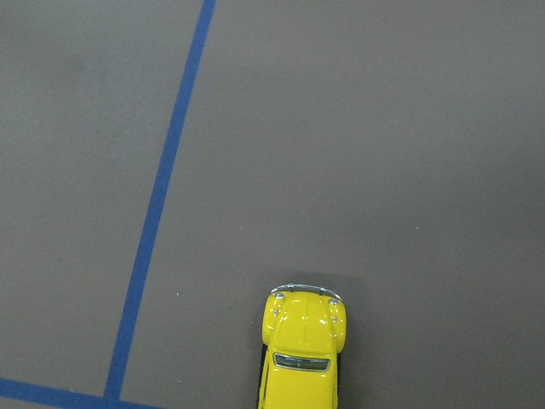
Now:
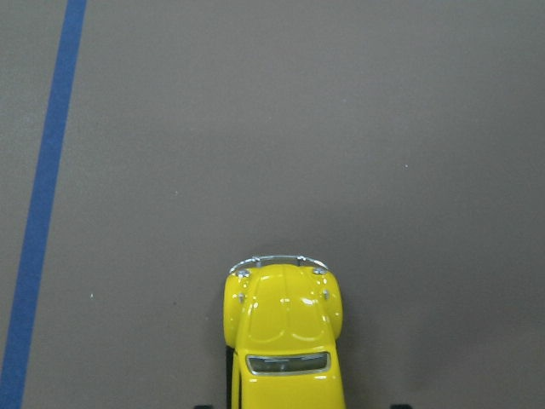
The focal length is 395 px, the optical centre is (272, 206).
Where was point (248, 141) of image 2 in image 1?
[296, 195]
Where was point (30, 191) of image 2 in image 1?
[143, 216]
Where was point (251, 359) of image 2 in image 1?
[277, 355]
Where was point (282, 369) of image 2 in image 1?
[296, 366]
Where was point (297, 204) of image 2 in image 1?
[327, 247]
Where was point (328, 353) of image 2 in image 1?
[329, 360]
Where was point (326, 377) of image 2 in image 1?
[325, 376]
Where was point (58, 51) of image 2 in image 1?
[169, 115]
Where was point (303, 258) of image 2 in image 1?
[324, 290]
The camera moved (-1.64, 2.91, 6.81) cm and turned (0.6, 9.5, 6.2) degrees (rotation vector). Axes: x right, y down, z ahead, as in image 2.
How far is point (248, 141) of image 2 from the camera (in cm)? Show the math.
Match in image 1: (296, 195)
Lens distortion: small
With the camera's turn undone = (296, 195) rotated by (-0.6, -9.5, -6.2) degrees = (229, 200)
Disparity in y = 200 − 141 = 59 px
Pixels from centre = 200 − 206 = -6 px
Depth = (focal length × move down − pixels from centre × move ahead) ÷ disparity = (395 × 2.91 − (-6) × 6.81) ÷ 59 = (1149.45 − (-40.86)) ÷ 59 = 1190.31 ÷ 59 = 20.2 cm
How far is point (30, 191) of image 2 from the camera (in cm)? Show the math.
Match in image 1: (143, 216)
Lens distortion: small
With the camera's turn undone = (143, 216) rotated by (-0.6, -9.5, -6.2) degrees = (68, 240)
Disparity in y = 240 − 191 = 49 px
Pixels from centre = 240 − 206 = 34 px
Depth = (focal length × move down − pixels from centre × move ahead) ÷ disparity = (395 × 2.91 − 34 × 6.81) ÷ 49 = (1149.45 − 231.54) ÷ 49 = 917.91 ÷ 49 = 18.7 cm
